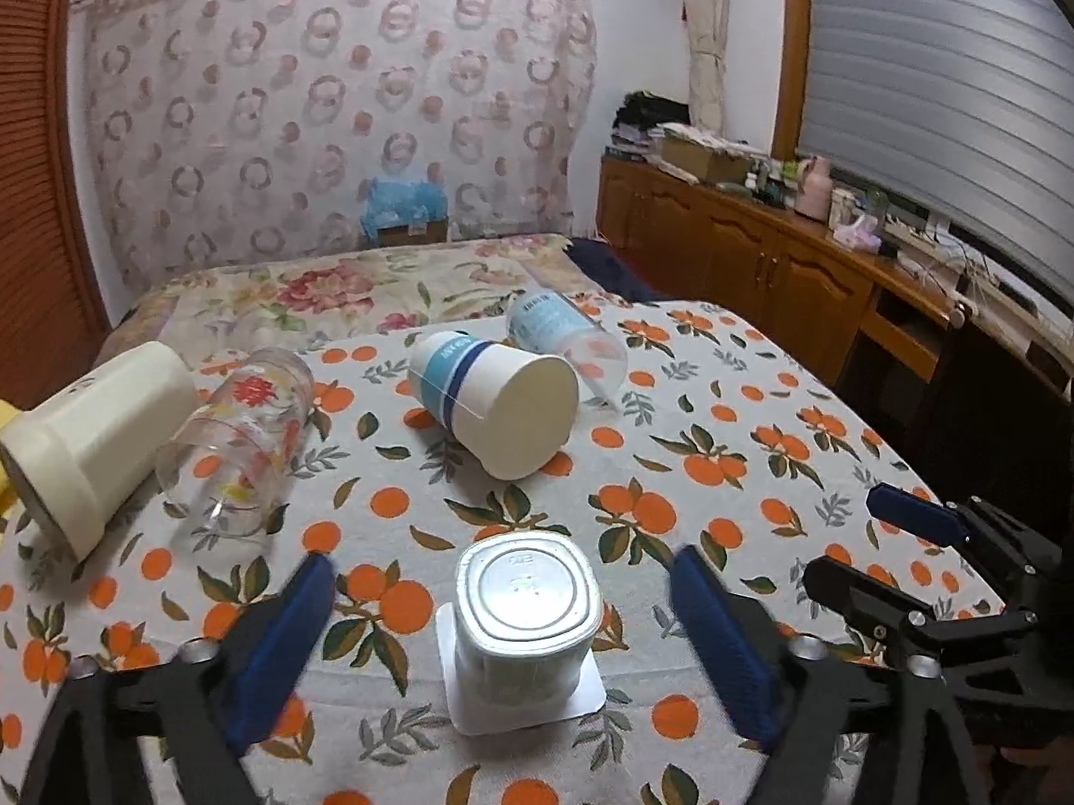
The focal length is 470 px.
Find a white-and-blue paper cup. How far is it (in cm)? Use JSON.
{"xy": [506, 403], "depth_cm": 22.4}
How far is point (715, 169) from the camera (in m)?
1.433
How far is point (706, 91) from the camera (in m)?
1.543
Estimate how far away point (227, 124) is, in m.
1.376
